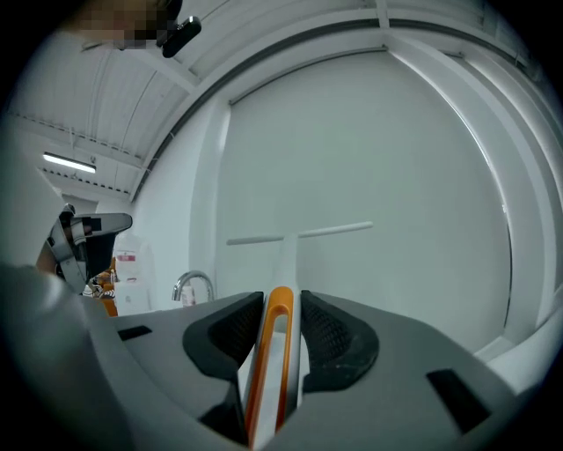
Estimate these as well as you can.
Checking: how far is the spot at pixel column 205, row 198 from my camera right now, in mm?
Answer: Roughly 701 millimetres from the viewpoint.
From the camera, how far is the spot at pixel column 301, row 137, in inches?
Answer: That's 22.4 inches.
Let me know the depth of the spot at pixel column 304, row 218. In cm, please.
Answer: 49.5 centimetres from the camera.
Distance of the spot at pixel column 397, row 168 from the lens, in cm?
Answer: About 37.0 centimetres.
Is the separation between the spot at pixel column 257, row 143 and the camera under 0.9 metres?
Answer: yes
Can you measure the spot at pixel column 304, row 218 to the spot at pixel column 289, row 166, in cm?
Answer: 25.4 centimetres or so.
